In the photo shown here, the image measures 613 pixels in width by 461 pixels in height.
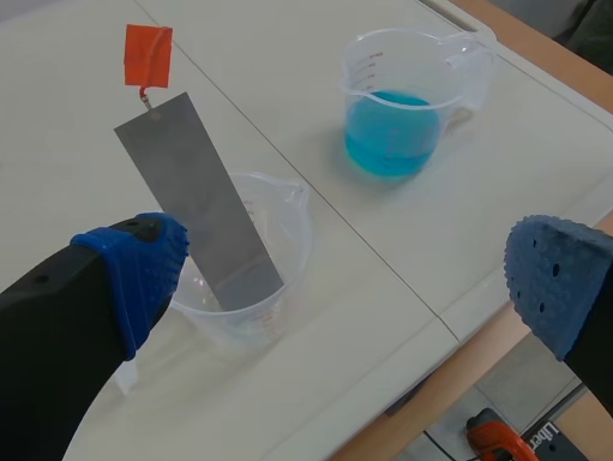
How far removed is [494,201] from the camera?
0.376 meters

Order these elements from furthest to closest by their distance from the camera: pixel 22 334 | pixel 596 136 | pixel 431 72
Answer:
1. pixel 596 136
2. pixel 431 72
3. pixel 22 334

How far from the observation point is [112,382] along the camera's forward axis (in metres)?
0.300

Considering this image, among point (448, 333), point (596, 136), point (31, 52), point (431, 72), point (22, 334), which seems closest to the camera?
point (22, 334)

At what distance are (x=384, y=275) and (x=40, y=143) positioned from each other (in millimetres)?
315

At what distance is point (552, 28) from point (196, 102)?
167.6cm

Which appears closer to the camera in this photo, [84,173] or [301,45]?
[84,173]

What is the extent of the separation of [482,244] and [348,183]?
11.4 centimetres

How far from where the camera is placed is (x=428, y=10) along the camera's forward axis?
51.0 cm

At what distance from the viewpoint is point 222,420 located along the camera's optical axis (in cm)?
29.2

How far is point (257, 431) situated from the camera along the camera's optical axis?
0.947 ft

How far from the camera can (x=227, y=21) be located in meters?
0.498

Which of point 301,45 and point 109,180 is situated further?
point 301,45

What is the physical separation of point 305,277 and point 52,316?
10.60 inches

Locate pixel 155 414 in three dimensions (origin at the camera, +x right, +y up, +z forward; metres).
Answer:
(-0.094, -0.114, 0.292)

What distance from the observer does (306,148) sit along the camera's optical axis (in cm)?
40.5

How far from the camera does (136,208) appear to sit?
37.3 centimetres

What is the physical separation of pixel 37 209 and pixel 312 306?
0.231m

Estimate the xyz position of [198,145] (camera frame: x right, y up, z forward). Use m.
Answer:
(-0.062, 0.048, 0.268)

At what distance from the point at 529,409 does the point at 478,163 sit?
732 mm

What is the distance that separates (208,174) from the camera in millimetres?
277

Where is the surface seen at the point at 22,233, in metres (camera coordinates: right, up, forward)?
(-0.218, -0.002, 0.357)

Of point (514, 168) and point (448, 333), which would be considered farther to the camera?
point (514, 168)
